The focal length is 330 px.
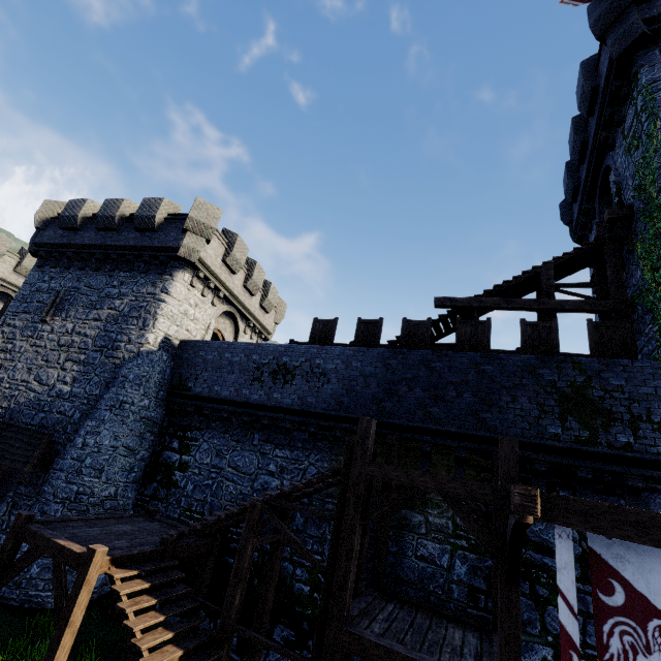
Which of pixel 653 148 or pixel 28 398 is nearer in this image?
pixel 653 148

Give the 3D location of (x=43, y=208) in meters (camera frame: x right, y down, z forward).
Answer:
(-16.26, -6.94, 18.75)

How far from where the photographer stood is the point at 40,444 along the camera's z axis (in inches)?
514

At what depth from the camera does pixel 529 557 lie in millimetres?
8516

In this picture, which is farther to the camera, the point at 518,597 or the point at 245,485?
the point at 245,485

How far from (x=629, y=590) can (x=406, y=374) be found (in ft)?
24.0

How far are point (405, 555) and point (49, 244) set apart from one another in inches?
882

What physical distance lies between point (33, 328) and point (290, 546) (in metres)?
16.1

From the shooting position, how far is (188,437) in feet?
46.4

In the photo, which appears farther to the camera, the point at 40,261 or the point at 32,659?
the point at 40,261

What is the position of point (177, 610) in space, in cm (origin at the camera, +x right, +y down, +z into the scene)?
(-341, 623, 734)

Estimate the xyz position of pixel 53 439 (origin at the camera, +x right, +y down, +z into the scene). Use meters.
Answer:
(-11.33, 4.45, 13.50)

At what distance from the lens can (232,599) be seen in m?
7.57

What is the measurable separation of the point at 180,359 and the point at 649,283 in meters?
17.4

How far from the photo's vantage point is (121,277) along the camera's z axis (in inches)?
649

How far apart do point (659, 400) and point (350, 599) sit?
8992 mm

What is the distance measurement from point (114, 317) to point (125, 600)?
12148mm

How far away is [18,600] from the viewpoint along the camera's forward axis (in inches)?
401

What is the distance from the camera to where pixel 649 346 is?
387 inches

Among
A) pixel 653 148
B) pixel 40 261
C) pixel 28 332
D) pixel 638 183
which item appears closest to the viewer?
pixel 653 148

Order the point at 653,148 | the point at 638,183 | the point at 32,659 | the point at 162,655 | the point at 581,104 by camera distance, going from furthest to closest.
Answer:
the point at 581,104 → the point at 638,183 → the point at 653,148 → the point at 32,659 → the point at 162,655

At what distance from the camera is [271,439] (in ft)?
41.5

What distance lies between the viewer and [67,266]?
57.1ft
